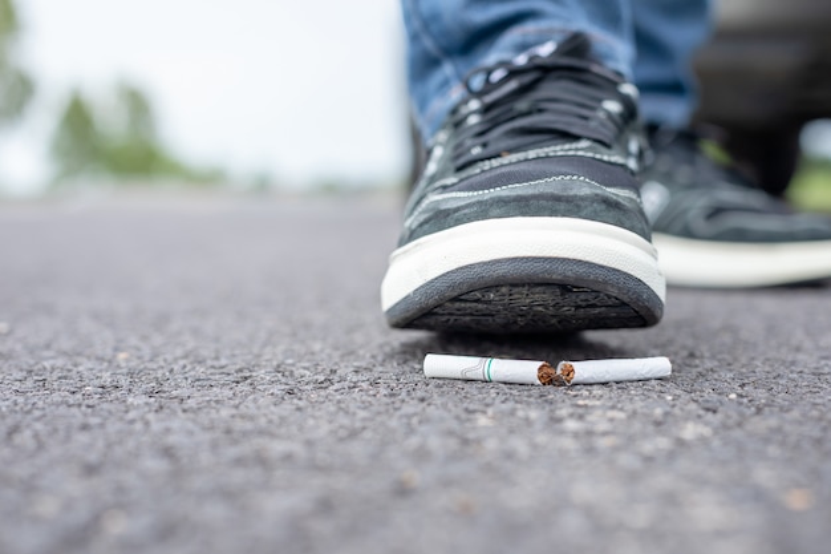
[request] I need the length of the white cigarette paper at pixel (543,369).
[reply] 3.5 inches
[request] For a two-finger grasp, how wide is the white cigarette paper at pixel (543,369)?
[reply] 0.3 inches
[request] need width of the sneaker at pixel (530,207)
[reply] 4.0 inches
